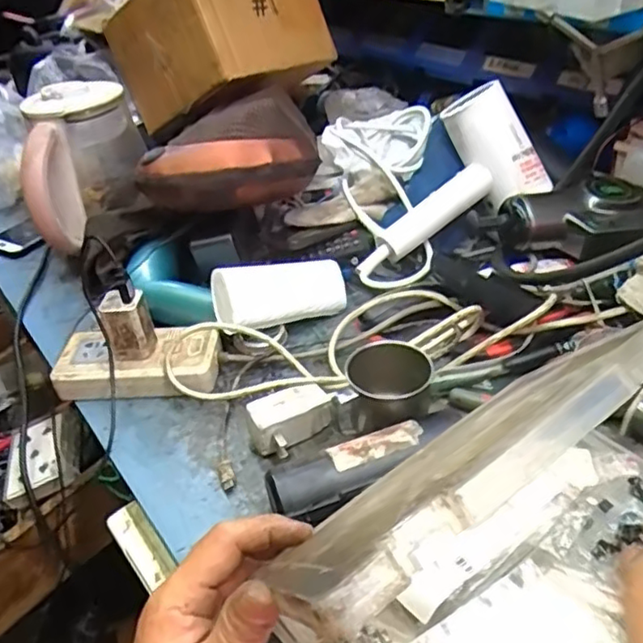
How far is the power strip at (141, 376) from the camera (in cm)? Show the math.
Edges: (51, 370), (219, 365)
Actual size ≈ 15.8 cm
Size in the image = √((219 − 51)² + (370 − 365)²) = 168 px
Focal length ≈ 620 px
Distance from the camera = focal length × actual size ÷ size in the image = 620 × 15.8 ÷ 168 = 58.3 cm
